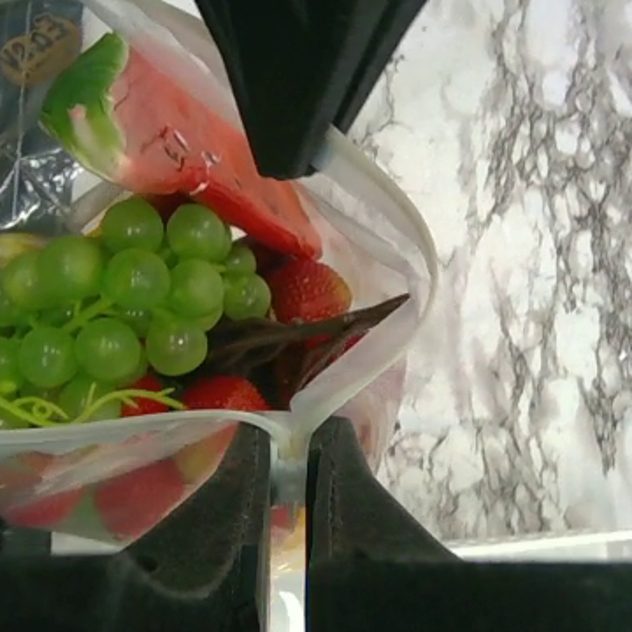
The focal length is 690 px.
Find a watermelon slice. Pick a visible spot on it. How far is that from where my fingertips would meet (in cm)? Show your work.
Where the fingertips would meet: at (308, 430), depth ~ 14.9 cm
Watermelon slice: at (116, 107), depth ~ 18.0 cm
Forward = object depth - fingertip depth = 18.0 - 14.9 = 3.1 cm
Right of the fingertips ~ -5.2 cm
Down from the fingertips ~ -8.1 cm
Distance = sqrt(forward**2 + right**2 + down**2) = sqrt(3.1**2 + (-5.2)**2 + (-8.1)**2) = 10.1 cm
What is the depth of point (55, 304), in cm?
19.7
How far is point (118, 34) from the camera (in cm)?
18.3
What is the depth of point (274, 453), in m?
0.12
